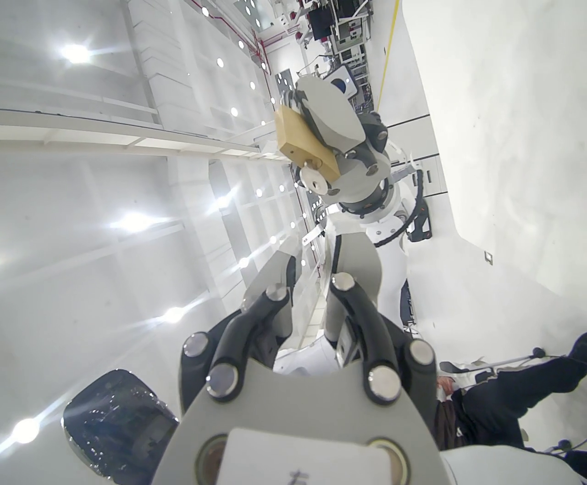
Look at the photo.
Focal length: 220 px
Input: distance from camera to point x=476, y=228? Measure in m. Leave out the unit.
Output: 0.451
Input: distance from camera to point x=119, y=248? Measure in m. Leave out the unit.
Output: 2.969
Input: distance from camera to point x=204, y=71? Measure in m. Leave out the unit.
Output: 4.338
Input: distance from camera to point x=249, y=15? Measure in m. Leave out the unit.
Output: 5.374
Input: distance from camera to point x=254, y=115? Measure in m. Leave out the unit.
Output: 5.608
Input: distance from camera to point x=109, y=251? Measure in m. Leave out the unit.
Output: 2.854
